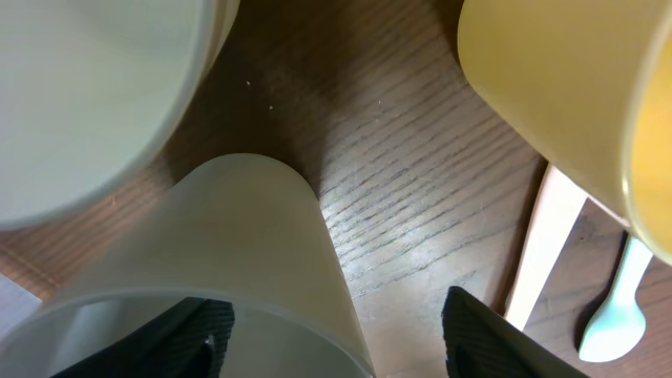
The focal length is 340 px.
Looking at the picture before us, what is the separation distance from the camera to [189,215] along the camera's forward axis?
77 mm

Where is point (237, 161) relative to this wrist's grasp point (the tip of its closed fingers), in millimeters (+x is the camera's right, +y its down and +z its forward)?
(-33, -44, 26)

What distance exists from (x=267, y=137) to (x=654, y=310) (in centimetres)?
23.3

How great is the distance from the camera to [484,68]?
9.4 cm

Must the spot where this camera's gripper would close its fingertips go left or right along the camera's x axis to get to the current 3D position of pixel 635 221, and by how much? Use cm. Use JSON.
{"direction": "right", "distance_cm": 4.9}

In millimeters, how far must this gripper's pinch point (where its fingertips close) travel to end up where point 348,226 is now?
58

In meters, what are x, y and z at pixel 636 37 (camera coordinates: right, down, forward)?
(0.038, -0.019, 0.043)

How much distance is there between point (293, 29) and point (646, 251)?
0.192 metres

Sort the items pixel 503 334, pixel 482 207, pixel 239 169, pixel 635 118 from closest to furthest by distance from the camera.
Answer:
pixel 635 118
pixel 503 334
pixel 239 169
pixel 482 207

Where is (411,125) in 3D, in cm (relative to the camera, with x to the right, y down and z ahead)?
(3.0, -2.4, 13.0)

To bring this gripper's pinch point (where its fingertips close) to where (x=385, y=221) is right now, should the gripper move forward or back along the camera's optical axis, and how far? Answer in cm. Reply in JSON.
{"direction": "forward", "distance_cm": 5.5}

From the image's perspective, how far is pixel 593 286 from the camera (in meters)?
0.178

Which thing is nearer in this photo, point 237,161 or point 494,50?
point 494,50

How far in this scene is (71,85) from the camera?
113 millimetres

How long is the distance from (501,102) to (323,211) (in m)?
0.080

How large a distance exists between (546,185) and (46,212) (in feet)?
0.520

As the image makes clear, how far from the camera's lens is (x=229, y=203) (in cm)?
8.4

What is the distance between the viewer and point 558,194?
0.462 feet

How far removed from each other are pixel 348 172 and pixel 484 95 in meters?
0.056

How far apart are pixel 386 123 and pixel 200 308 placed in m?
0.089

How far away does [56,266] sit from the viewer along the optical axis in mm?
148

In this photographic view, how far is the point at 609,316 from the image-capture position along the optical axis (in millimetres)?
180

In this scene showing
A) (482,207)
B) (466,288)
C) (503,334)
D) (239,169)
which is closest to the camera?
(503,334)

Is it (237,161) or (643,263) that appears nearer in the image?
(237,161)

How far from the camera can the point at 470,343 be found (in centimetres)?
7.2

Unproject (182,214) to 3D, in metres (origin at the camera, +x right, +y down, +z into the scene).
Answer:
(-0.035, 0.006, 0.078)

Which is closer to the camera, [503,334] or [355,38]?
[503,334]
